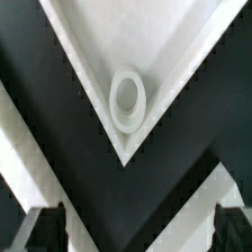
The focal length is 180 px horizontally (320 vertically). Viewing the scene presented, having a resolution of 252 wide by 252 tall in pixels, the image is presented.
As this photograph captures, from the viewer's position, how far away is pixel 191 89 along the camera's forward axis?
0.612 feet

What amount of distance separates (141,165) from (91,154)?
0.055 metres

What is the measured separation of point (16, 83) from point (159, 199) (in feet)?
0.546

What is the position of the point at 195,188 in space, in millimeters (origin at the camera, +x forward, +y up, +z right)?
(206, -42, 78)

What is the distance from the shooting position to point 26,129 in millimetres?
181

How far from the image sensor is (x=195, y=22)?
17.5 centimetres

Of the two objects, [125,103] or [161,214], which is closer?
[125,103]

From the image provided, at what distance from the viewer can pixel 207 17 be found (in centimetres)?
17.5

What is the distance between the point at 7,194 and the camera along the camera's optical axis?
196mm

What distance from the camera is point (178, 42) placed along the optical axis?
178 millimetres

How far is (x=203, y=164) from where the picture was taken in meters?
0.201

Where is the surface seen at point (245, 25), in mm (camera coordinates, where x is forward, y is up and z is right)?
(178, 56, 118)

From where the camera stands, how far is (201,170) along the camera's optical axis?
20.3 cm

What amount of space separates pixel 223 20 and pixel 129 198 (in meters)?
0.136

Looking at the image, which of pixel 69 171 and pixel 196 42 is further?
pixel 69 171

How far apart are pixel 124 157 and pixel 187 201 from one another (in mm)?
87
